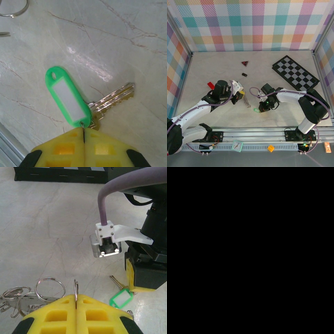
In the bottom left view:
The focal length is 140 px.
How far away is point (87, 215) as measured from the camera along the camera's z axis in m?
0.345

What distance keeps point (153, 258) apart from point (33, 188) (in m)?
0.352

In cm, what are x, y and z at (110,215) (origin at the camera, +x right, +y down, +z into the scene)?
(7.1, -9.1, 36.1)

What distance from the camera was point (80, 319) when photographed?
0.204 feet

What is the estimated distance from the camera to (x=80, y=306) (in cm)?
7.3

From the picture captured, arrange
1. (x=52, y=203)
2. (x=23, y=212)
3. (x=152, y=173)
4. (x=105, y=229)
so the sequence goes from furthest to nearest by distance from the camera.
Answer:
(x=52, y=203), (x=23, y=212), (x=105, y=229), (x=152, y=173)

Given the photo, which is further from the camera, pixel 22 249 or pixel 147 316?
pixel 22 249

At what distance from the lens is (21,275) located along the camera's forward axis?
0.235 meters

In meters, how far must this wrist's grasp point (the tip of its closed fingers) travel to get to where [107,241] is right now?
0.103

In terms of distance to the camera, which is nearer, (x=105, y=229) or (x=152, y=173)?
(x=152, y=173)

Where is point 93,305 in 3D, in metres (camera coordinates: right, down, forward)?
(0.005, 0.030, 0.075)

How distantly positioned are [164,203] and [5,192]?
361 mm

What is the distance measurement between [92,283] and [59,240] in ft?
0.368

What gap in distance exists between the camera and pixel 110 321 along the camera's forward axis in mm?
61

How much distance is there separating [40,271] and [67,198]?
0.219 metres

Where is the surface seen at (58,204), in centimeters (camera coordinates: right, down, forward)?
(-6.5, -12.0, 35.1)

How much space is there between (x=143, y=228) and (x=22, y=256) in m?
0.215

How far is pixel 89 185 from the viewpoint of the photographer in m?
0.420

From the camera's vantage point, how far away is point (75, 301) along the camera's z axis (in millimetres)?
80

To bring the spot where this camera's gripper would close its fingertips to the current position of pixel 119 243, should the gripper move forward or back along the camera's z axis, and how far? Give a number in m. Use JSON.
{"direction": "forward", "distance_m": 0.095}

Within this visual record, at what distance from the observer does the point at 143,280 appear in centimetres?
20.9

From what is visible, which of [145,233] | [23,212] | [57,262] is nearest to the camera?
[145,233]

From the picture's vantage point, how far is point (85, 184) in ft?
1.376

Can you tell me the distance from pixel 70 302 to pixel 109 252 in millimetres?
119

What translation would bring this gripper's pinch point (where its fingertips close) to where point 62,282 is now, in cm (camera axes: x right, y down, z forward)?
(-3.3, 2.1, 15.1)

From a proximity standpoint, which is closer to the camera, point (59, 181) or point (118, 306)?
point (118, 306)

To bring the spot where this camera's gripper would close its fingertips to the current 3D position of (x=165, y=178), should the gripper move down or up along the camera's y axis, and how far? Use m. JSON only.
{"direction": "up", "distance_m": 0.064}
